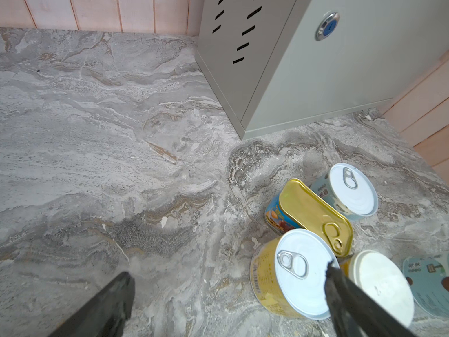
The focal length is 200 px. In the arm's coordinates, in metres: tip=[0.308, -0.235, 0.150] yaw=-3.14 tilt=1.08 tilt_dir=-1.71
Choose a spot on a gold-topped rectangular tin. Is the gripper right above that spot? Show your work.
Gold-topped rectangular tin: at (313, 214)
Spot straight below the gripper: (190, 298)
Offset right in the image ≈ 0.138 m
Offset up in the image ≈ 0.081 m
Image right, in the arm's axes = (cos(yaw), sin(yaw)) = (cos(-3.14), sin(-3.14)) = (-1.000, -0.002)
Image up, in the arm's axes = (-sin(yaw), cos(yaw)) = (0.002, -1.000)
Move = offset right · image right + offset up · image up = 0.138 · (-1.000, -0.002) + 0.081 · (0.002, -1.000) = (-0.138, -0.081) m
New position = tip + move = (0.308, -0.235) + (-0.138, -0.081) = (0.170, -0.316) m
Length of the move = √((-0.138)² + (-0.081)²) = 0.160 m
Lined up (within 0.02 m)? 0.160 ≥ 0.02, so no
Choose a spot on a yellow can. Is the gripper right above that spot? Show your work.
Yellow can: at (286, 278)
Spot straight below the gripper: (190, 298)
Offset right in the image ≈ 0.081 m
Offset up in the image ≈ 0.013 m
Image right, in the arm's axes = (cos(yaw), sin(yaw)) = (cos(-3.14), sin(-3.14)) = (-1.000, -0.002)
Image up, in the arm's axes = (-sin(yaw), cos(yaw)) = (0.002, -1.000)
Move = offset right · image right + offset up · image up = 0.081 · (-1.000, -0.002) + 0.013 · (0.002, -1.000) = (-0.081, -0.013) m
New position = tip + move = (0.308, -0.235) + (-0.081, -0.013) = (0.227, -0.248) m
Length of the move = √((-0.081)² + (-0.013)²) = 0.082 m
Lined up (within 0.02 m)? 0.082 ≥ 0.02, so no
